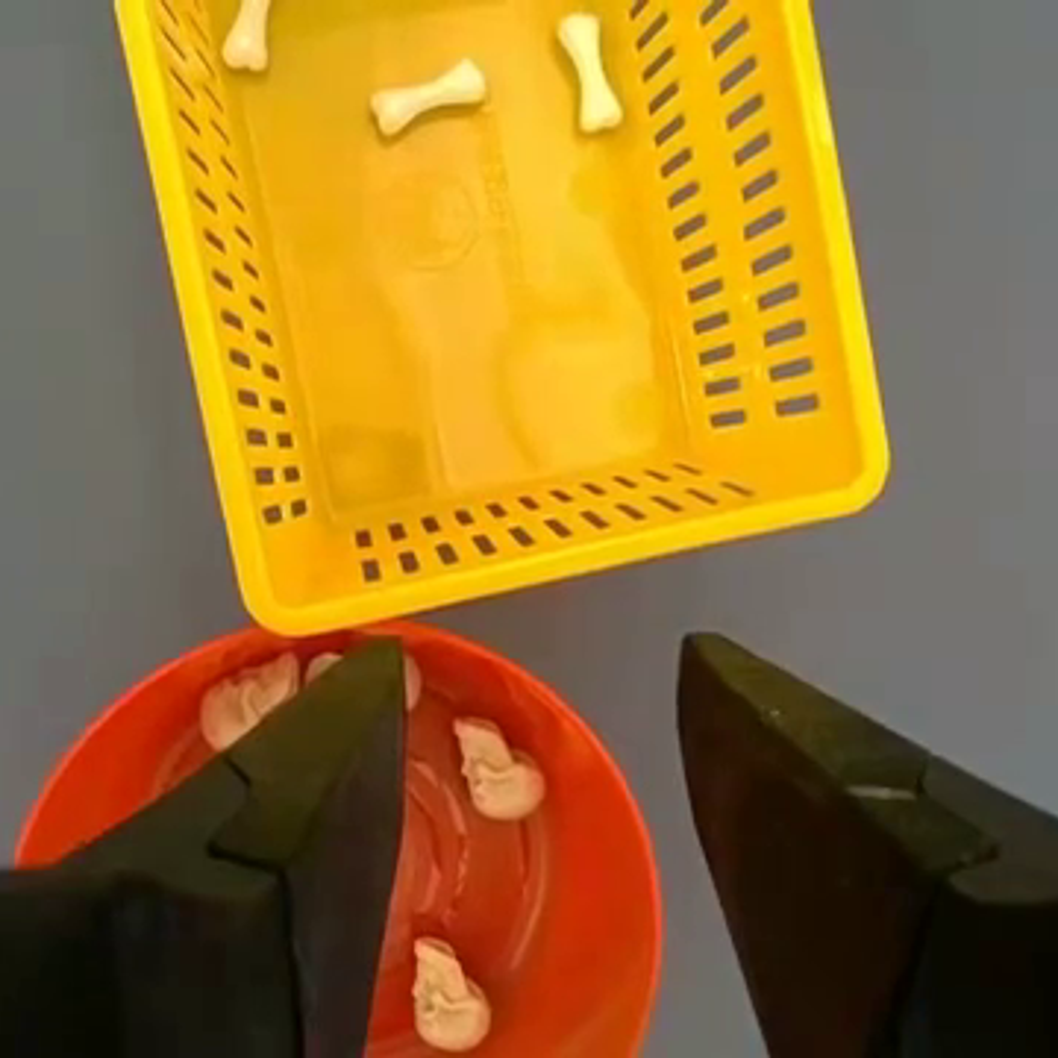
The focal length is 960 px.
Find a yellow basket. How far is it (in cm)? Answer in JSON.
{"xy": [524, 318], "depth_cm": 21.3}
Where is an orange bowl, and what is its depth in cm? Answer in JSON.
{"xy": [530, 891], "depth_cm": 20.9}
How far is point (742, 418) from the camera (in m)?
0.196
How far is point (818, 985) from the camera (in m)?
0.077
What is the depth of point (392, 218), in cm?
20.9
